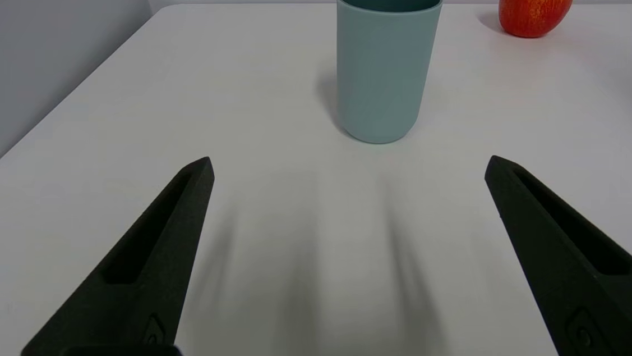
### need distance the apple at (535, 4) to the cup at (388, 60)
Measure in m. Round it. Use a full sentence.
Measured point to point, the apple at (535, 4) and the cup at (388, 60) are 0.31 m apart.

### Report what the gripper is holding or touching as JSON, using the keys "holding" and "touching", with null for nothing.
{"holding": null, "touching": null}

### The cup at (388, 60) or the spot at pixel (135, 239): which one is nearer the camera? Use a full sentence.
Measured from the camera, the closer of the cup at (388, 60) and the spot at pixel (135, 239) is the spot at pixel (135, 239).

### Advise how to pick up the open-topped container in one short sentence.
Grip it gently around its sides with the fingers on opposite faces, keeping it upright.

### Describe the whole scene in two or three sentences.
A smooth white surface holds a blue-green tapered cup near the top of the view, with a shiny red apple-like object partly visible in the top right corner. Two dark gripper fingers reach in from the lower left and lower right. A plain grey area shows beyond the surface at the upper left.

